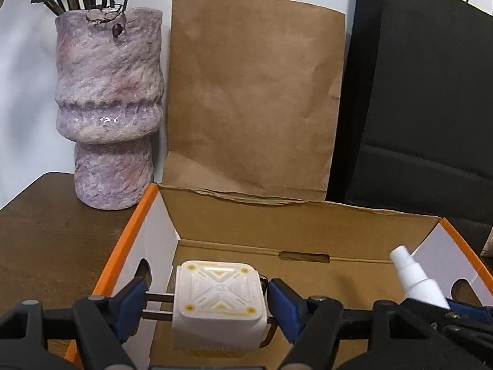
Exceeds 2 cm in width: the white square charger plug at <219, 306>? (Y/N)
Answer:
Y.
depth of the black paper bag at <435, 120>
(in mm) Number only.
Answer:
251
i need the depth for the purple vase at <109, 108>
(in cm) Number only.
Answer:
29.4
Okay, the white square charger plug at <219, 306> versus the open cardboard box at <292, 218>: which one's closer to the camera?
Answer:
white square charger plug
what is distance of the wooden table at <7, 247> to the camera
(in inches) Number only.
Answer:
11.4
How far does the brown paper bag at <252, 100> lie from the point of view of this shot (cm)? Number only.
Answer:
32.1
